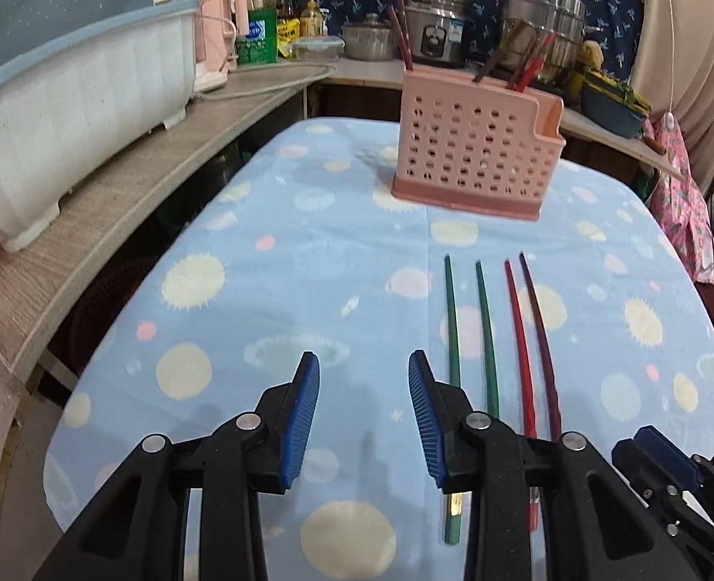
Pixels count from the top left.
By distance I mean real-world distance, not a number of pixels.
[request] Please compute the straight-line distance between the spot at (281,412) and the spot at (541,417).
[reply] It comes to 19.4 cm.
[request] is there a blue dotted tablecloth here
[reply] yep
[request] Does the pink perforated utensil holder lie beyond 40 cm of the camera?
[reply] nope
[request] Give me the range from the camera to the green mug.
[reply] I don't see the green mug anywhere in the frame.
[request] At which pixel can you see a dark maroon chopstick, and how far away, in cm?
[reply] (540,328), 24.1 cm
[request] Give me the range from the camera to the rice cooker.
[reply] I'd estimate 73.9 cm.
